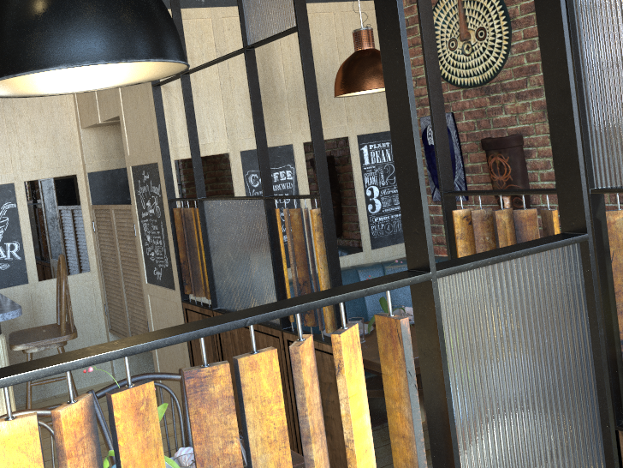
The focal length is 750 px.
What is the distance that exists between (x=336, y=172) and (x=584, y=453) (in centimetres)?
372

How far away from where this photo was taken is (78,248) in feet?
18.7

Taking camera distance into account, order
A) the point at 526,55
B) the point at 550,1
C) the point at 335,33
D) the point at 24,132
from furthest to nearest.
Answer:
the point at 24,132 → the point at 335,33 → the point at 526,55 → the point at 550,1

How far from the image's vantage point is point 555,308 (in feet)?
4.19

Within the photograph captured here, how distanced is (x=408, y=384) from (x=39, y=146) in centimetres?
501

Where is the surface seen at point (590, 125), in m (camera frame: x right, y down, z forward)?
(0.68, -0.27, 1.94)

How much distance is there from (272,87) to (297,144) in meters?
0.39

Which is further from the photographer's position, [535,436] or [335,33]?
[335,33]

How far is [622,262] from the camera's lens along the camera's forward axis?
1933mm

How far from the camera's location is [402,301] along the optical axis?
4.81 meters

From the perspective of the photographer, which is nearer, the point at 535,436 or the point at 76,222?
the point at 535,436

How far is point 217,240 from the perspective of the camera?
3884 mm

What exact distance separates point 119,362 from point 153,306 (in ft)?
4.06

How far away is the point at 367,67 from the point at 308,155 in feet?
3.93

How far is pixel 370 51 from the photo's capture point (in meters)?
3.78

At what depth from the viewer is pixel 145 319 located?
5.03m

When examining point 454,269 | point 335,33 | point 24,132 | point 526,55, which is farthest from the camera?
point 24,132

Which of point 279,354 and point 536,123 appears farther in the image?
point 536,123

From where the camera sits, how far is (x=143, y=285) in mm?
4913

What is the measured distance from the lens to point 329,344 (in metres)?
3.09

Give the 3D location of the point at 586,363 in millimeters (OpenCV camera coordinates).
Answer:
(447, 210, 1317)

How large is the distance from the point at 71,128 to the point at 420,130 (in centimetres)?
263

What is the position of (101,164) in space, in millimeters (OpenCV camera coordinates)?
(-1626, -537, 5693)
